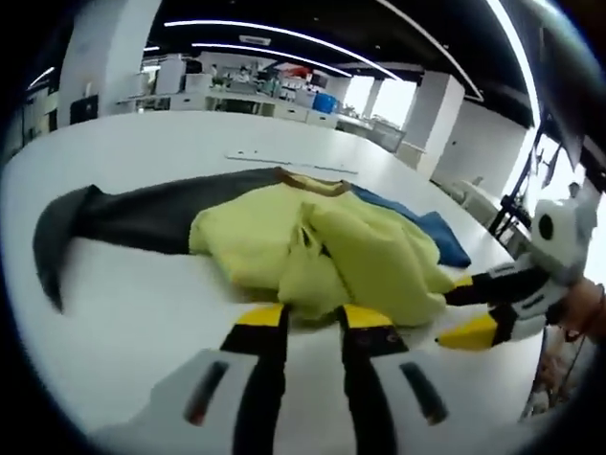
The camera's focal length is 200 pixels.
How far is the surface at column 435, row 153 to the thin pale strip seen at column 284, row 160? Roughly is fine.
Just about 181 inches.

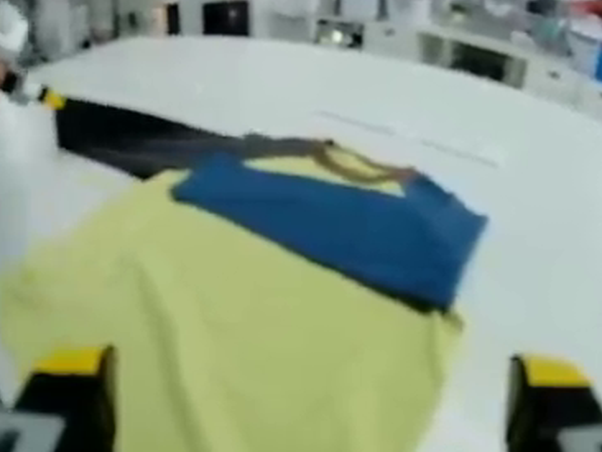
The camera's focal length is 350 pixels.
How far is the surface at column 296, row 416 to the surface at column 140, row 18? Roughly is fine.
Just about 254 inches.

